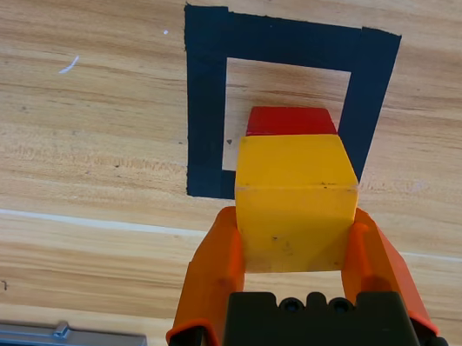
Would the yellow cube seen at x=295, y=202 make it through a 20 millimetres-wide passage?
No.

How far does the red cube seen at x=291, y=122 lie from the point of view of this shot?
The camera is 160 millimetres from the red cube seen at x=291, y=122.

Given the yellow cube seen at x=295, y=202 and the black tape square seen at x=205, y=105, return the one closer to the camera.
The yellow cube, I think.

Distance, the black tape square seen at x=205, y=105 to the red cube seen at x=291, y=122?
I'd say 50 millimetres.

